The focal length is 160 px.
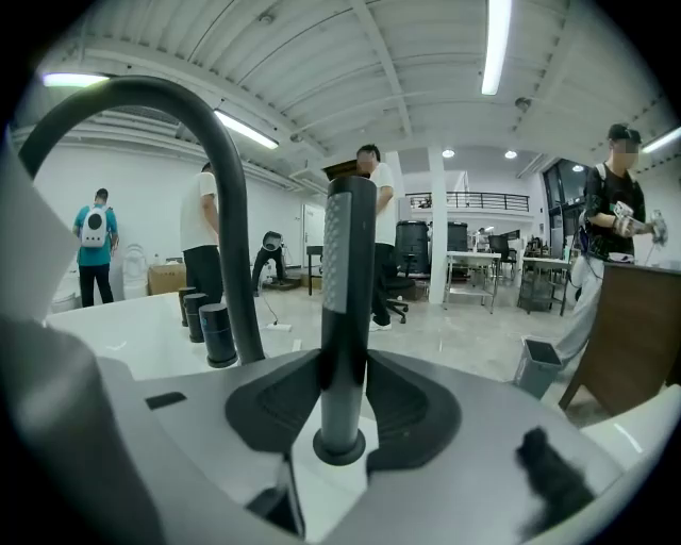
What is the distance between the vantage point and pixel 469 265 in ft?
6.564

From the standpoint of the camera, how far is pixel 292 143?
8.366ft

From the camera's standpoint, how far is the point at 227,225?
99 mm

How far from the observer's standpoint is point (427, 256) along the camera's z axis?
8.613 feet

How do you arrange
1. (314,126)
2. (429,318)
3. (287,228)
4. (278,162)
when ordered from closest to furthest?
(429,318) < (314,126) < (278,162) < (287,228)

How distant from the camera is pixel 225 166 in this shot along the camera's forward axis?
89mm

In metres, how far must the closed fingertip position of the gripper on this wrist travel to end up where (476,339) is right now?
1.747

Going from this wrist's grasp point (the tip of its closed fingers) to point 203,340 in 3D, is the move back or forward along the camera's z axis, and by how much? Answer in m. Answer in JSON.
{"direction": "forward", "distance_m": 0.120}

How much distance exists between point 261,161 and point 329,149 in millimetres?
1649

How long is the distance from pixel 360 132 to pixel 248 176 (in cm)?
262.6

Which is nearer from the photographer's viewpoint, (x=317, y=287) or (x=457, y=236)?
(x=457, y=236)

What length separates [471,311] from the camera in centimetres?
184.0

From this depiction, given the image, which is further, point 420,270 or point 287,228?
point 287,228

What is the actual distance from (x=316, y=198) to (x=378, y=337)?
511.6 centimetres

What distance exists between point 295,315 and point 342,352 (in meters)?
1.998

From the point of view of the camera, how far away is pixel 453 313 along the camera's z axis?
5.958 ft

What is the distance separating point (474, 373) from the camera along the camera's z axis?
801mm

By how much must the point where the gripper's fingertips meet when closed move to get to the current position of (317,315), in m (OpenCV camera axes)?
(-0.317, 0.472, 1.840)

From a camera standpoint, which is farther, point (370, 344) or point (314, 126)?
point (314, 126)

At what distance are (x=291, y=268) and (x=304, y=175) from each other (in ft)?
8.795

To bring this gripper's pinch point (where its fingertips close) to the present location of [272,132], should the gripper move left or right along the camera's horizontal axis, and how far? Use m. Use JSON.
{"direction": "left", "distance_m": 1.249}

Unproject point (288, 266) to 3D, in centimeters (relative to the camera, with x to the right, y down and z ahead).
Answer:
(-164.0, -20.6, 466.2)

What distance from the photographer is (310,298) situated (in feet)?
8.787

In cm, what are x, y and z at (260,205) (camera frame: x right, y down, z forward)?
(-207.8, -168.4, 356.5)

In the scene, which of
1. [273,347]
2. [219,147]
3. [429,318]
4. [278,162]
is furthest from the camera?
[278,162]

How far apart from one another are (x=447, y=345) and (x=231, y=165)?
5.289ft

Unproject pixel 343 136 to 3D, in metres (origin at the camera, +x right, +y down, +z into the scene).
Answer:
(-0.009, -2.536, 2.446)
